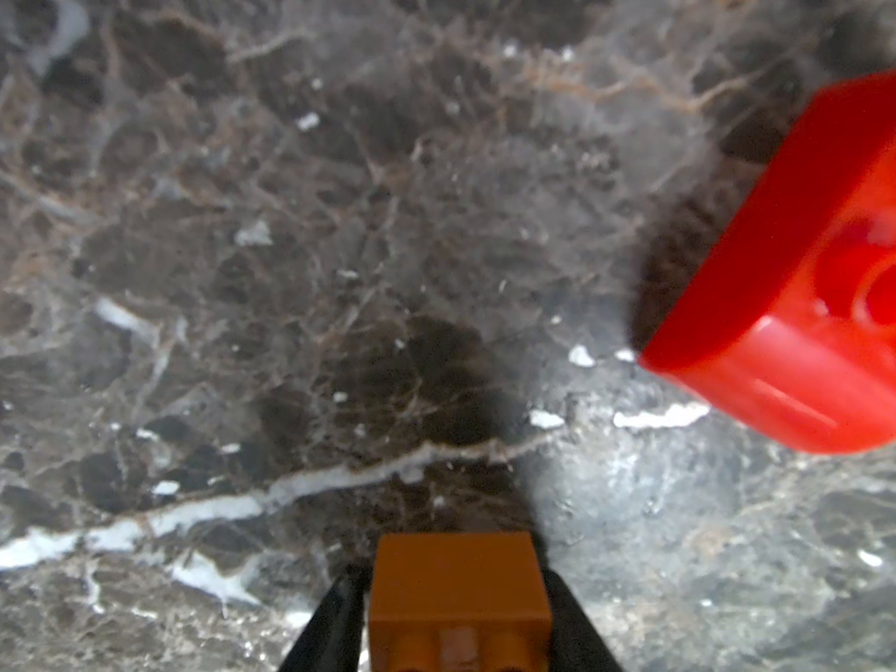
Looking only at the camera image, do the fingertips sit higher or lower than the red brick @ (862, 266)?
Lower.
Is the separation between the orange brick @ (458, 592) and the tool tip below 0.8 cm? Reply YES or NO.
NO.
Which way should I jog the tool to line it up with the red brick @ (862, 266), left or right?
right
